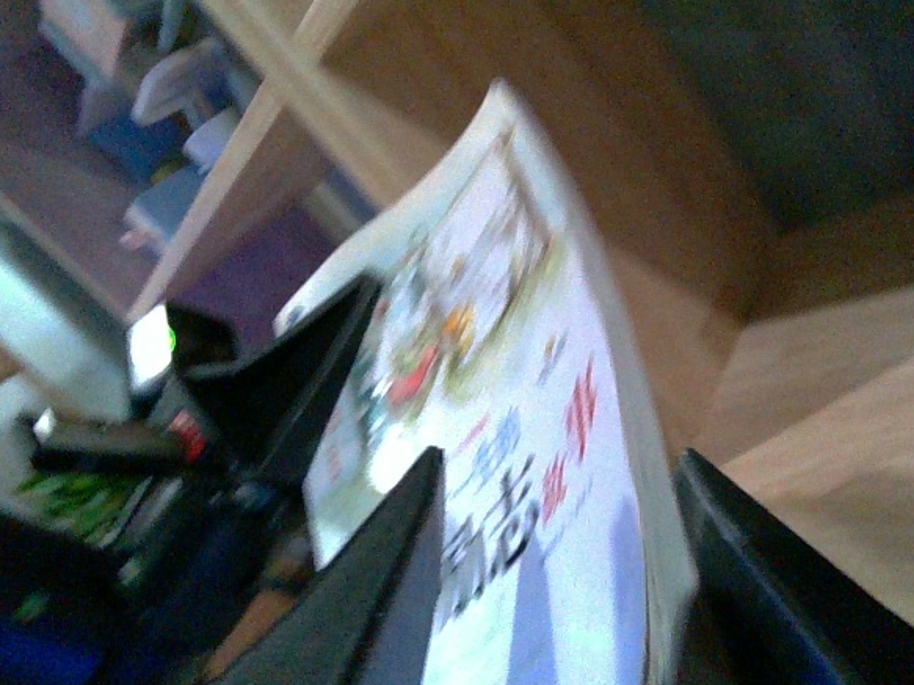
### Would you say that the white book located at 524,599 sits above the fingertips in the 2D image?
No.

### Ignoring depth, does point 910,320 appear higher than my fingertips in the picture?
Yes.

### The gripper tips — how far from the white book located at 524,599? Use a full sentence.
From the end effector fingertips to the white book located at 524,599 it is 3.3 centimetres.

